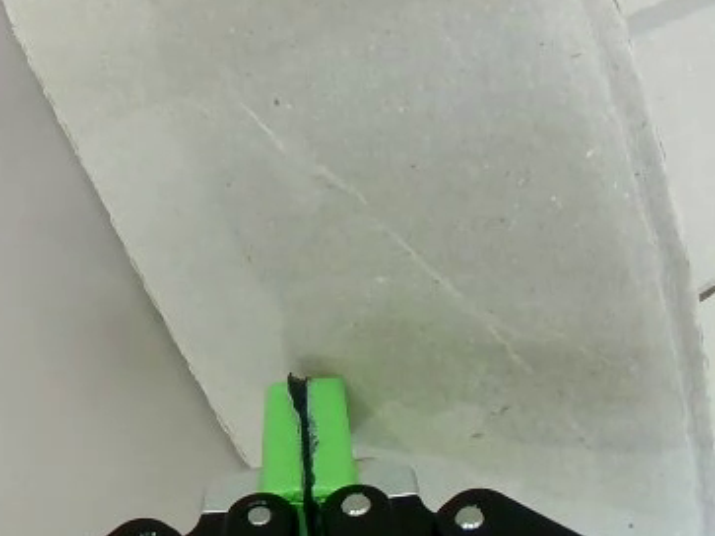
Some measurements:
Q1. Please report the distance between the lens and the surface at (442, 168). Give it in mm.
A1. 116 mm.

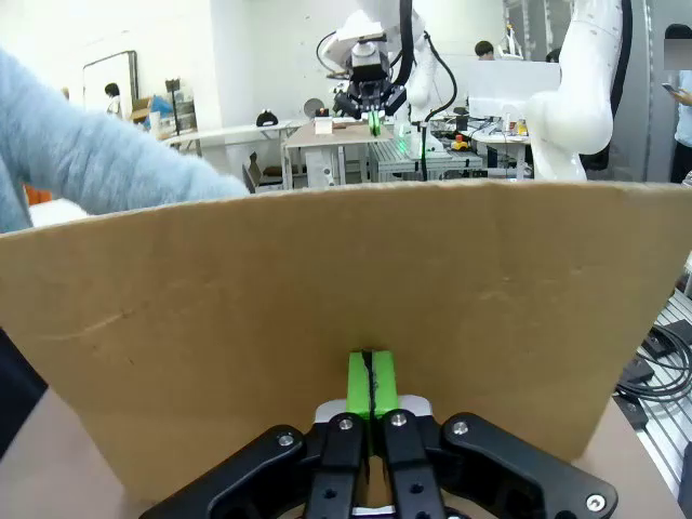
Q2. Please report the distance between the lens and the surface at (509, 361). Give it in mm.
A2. 165 mm.

